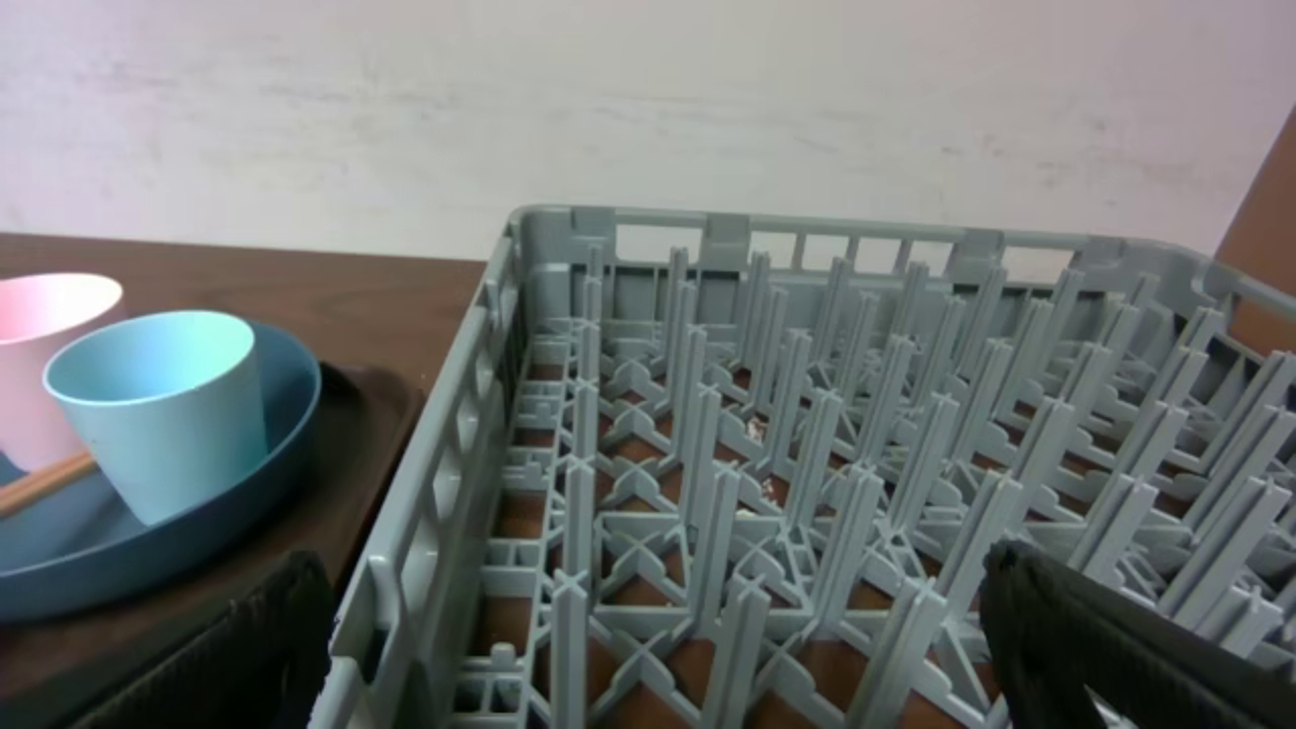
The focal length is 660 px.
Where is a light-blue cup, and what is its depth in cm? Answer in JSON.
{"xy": [187, 412], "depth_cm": 26.6}
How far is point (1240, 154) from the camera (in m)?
0.56
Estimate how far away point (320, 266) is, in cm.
58.0
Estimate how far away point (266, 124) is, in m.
0.55
